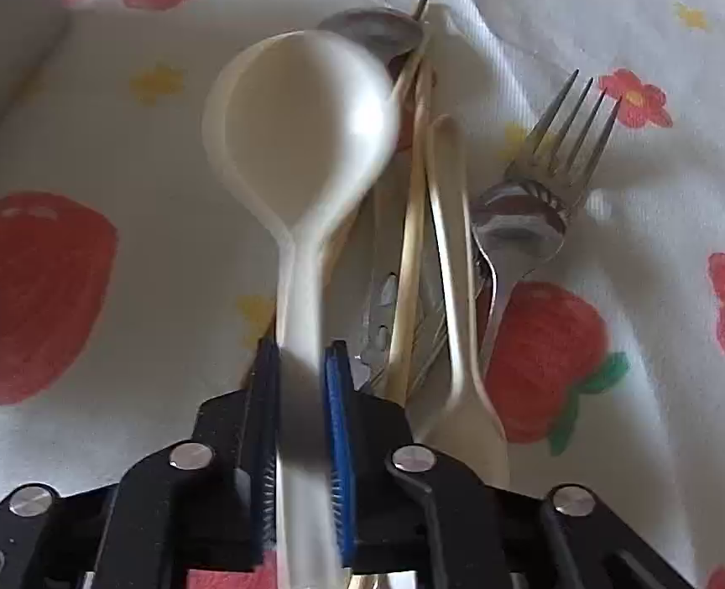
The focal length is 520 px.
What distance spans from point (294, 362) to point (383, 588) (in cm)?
5.9

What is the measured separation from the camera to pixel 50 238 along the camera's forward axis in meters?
0.156

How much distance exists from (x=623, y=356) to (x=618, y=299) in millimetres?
19

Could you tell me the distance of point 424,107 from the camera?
0.581ft

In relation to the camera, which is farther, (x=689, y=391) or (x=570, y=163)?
(x=570, y=163)

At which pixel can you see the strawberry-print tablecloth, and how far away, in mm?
(724,43), 206 mm

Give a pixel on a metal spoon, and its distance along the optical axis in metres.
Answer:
(523, 215), 0.160 metres

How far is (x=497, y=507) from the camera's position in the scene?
0.077 metres

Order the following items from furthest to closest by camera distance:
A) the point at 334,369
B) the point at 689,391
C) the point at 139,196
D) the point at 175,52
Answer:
the point at 175,52 > the point at 139,196 > the point at 689,391 > the point at 334,369

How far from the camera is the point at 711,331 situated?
0.478ft

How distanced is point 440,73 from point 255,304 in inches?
4.49

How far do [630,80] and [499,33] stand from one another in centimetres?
6.2

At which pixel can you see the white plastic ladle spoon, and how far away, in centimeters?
[305, 135], 14.4 centimeters

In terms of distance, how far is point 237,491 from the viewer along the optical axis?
3.00 inches

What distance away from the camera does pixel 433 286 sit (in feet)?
0.492

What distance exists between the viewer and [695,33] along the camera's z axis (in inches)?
8.15

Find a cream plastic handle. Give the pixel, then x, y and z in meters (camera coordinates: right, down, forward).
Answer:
(451,252), at (0.026, -0.012, 0.149)

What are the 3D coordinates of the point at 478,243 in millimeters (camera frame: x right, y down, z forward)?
(36, -15, 155)

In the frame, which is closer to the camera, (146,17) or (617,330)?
(617,330)

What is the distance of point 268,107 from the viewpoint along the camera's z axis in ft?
0.472

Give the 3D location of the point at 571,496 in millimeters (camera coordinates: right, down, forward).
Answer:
(34, 33, 74)

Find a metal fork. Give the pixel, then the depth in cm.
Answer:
(556,152), 17.1 cm
